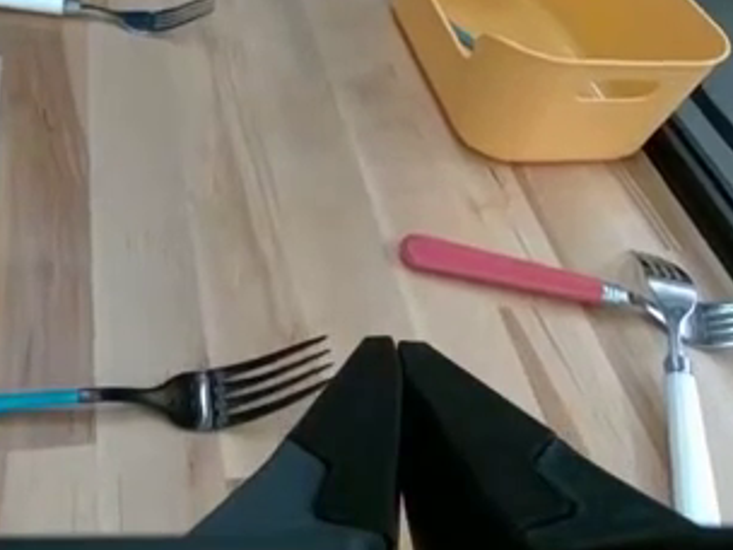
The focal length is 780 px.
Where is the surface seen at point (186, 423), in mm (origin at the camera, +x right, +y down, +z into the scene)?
(-67, 55, 290)

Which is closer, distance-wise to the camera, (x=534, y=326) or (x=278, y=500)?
(x=278, y=500)

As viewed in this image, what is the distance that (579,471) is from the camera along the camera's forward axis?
0.07 metres

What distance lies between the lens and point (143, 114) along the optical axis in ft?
1.29

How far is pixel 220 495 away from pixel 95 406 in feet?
0.19

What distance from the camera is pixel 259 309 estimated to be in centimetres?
33.3

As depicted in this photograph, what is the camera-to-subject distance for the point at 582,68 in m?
0.38

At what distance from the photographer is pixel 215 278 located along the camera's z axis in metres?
0.34

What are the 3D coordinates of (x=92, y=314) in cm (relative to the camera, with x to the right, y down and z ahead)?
(-11.0, 1.6, 31.2)

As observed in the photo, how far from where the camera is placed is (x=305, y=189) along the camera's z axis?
387 millimetres

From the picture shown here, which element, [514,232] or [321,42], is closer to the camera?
[514,232]

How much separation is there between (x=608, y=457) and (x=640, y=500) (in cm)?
27.8

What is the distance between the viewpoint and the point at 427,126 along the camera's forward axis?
443mm

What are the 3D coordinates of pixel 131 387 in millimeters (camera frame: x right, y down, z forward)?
(-88, 42, 291)

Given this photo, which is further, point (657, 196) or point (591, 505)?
point (657, 196)

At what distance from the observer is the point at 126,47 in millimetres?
429

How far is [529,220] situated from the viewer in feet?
1.35

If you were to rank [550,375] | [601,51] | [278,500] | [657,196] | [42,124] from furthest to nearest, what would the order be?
[601,51] → [657,196] → [42,124] → [550,375] → [278,500]

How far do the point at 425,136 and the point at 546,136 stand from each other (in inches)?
2.56

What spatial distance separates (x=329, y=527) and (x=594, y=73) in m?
0.36

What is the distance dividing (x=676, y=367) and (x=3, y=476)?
275mm

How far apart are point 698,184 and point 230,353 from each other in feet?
0.92

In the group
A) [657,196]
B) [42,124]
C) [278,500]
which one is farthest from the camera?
[657,196]
